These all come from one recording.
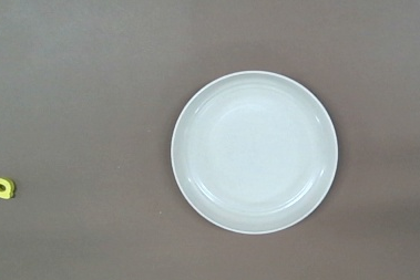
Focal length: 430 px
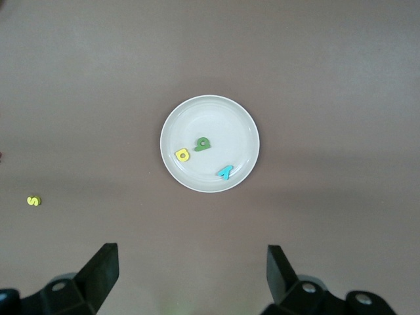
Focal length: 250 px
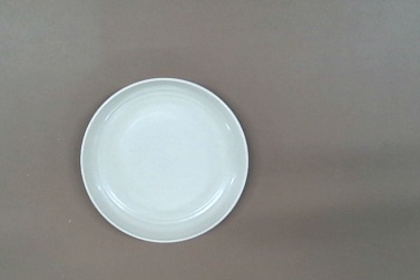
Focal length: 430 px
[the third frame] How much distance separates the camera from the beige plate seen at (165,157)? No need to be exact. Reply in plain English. Looks like 53 cm.
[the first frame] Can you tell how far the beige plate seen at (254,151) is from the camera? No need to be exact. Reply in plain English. Roughly 53 cm.
